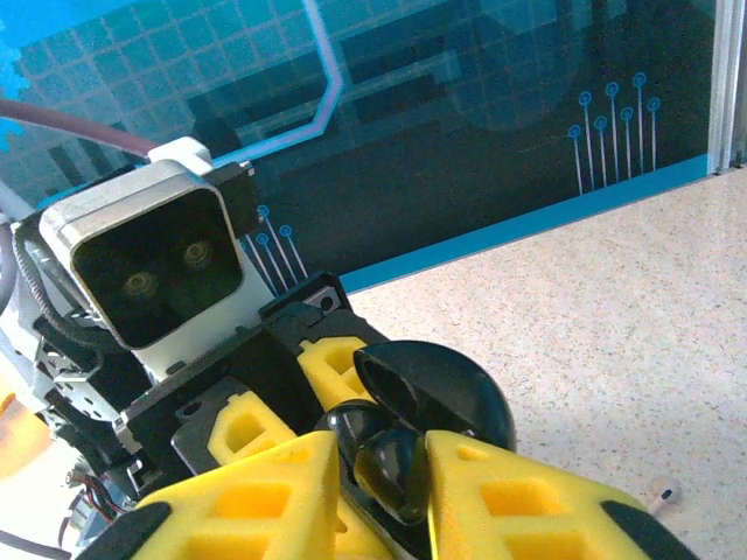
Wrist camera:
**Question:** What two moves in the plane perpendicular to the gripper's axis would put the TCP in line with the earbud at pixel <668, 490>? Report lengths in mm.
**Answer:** right 186, down 174

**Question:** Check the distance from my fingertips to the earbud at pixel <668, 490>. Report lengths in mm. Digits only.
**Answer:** 288

